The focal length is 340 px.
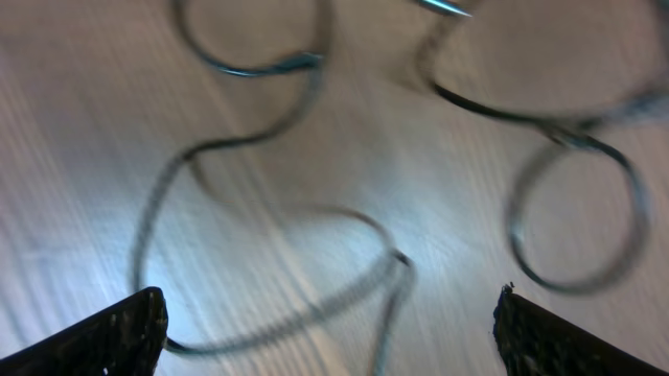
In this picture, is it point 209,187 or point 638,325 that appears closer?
point 209,187

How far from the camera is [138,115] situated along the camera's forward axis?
0.718ft

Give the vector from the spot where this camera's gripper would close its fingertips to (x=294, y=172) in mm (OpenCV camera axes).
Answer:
(-27, -44, 136)

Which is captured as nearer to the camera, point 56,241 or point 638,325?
point 56,241

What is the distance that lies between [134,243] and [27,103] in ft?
0.358

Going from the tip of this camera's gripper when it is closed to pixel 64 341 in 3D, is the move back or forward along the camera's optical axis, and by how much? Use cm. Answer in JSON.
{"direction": "back", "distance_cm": 3.3}

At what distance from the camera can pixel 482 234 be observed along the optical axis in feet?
0.813

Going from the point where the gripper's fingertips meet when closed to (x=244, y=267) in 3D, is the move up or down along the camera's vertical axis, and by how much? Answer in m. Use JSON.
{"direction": "down", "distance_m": 0.021}

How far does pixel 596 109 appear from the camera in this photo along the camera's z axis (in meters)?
0.244

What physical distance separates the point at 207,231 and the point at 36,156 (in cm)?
11.8

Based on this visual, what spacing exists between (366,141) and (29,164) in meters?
0.220

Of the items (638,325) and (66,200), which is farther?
(638,325)

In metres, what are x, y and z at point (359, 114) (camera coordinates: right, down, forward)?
(0.016, -0.050, 0.231)

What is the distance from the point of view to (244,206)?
0.759 ft

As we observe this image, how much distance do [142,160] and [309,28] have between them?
0.459 ft

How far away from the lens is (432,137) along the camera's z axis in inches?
9.31

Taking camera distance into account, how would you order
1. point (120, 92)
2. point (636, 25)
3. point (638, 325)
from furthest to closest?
point (638, 325)
point (636, 25)
point (120, 92)

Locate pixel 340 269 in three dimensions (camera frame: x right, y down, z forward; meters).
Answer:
(0.003, 0.058, 0.242)

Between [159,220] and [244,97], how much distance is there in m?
0.101

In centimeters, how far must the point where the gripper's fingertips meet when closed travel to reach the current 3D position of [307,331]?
16.7

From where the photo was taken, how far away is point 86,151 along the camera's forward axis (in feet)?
0.718

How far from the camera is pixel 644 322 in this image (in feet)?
0.881

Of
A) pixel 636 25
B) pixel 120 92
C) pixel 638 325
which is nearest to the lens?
pixel 120 92

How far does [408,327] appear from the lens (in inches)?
9.92

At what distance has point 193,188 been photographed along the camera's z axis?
0.746 ft

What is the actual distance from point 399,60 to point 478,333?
0.689 ft

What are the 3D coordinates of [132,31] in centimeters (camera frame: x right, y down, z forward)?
(-12.8, -9.9, 21.3)
